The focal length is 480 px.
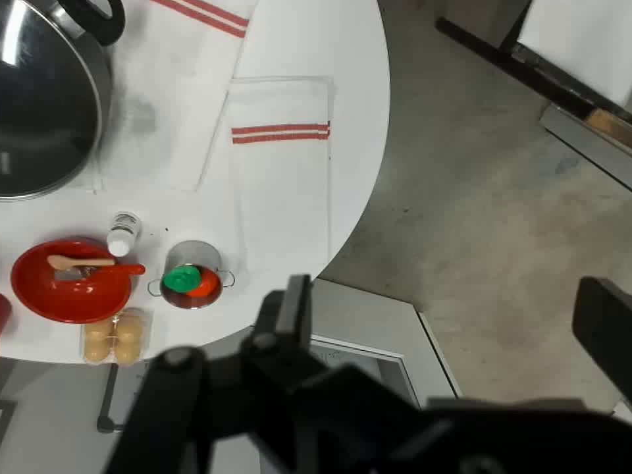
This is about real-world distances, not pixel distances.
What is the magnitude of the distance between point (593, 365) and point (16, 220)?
2431 millimetres

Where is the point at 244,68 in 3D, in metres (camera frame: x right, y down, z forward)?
(-0.094, -0.224, 0.652)

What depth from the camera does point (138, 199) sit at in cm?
73.2

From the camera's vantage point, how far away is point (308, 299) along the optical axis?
149 millimetres

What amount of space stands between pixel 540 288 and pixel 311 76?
5.298 ft

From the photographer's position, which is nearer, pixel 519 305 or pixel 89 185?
pixel 89 185

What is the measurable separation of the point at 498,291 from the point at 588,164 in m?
0.588

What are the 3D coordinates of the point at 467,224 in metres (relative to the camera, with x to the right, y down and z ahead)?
(0.543, -0.046, 1.699)

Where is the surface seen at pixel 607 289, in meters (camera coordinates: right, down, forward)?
(0.088, 0.016, 0.139)

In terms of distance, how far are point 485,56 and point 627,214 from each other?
107.1cm

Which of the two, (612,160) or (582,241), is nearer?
(612,160)

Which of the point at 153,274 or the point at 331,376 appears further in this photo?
the point at 153,274

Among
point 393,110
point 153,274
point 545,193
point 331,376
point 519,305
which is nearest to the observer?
point 331,376

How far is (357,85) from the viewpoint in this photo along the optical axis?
26.92 inches

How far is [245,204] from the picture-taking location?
2.491ft

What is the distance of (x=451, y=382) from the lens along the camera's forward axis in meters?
1.566

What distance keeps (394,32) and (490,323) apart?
126.0cm

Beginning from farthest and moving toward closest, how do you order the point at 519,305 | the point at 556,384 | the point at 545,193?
the point at 556,384 → the point at 519,305 → the point at 545,193

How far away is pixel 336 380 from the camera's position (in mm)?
94

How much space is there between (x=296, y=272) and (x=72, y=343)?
40.5cm

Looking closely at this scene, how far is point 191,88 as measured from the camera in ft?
2.155

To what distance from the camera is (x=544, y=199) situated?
5.538ft

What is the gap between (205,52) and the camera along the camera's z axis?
0.634 metres
